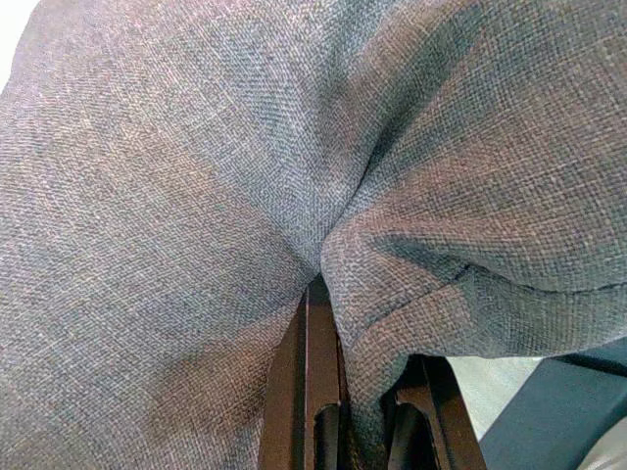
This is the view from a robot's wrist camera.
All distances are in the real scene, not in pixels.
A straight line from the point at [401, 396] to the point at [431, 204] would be 34 millimeters long.
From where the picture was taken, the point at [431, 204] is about 72 millimeters away.
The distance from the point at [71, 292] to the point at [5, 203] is 25 millimeters.
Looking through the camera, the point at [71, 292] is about 81 millimeters away.
